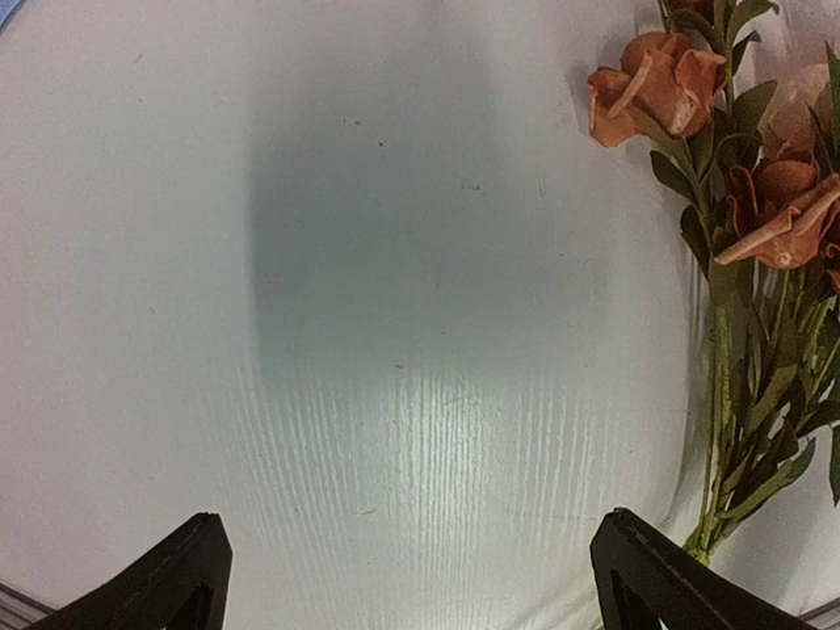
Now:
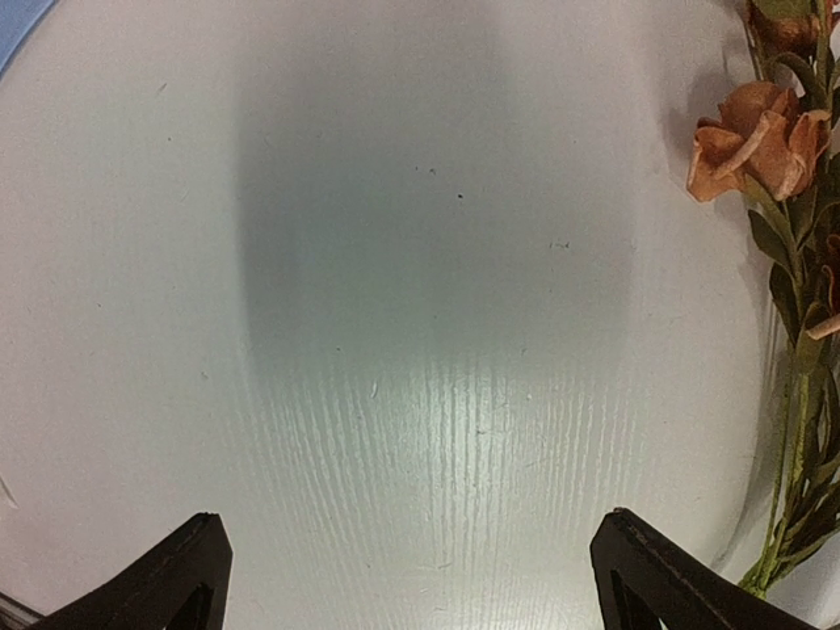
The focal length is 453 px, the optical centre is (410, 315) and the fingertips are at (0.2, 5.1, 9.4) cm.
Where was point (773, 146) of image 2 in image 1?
[661, 82]
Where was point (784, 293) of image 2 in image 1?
[692, 227]
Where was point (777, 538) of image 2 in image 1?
[714, 492]
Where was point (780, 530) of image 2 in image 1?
[716, 483]
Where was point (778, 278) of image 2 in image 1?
[688, 216]
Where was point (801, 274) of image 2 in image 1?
[706, 205]
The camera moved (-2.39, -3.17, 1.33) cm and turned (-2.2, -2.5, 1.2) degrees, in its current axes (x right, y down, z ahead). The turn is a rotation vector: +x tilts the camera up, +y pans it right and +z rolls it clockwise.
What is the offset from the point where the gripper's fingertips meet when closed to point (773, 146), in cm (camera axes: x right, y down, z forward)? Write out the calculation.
Match in image 1: (661, 82)
Lens distortion: too large to triangulate
Estimated depth ≈ 9.9 cm
Right of the camera ≈ 11.0 cm
Down from the camera ≈ -5.1 cm
From the fingertips = (right, down, depth) − fingertips = (11.0, -5.1, 9.9) − (0.2, 5.1, 9.4) = (10.8, -10.2, 0.5) cm
Is that point where the fingertips would close? no
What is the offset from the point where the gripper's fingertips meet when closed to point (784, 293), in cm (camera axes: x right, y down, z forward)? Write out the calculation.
Match in image 1: (692, 227)
Lens distortion: too large to triangulate
Estimated depth ≈ 12.4 cm
Right of the camera ≈ 13.4 cm
Down from the camera ≈ -0.8 cm
From the fingertips = (right, down, depth) − fingertips = (13.4, -0.8, 12.4) − (0.2, 5.1, 9.4) = (13.2, -5.9, 3.0) cm
Is that point where the fingertips would close? no
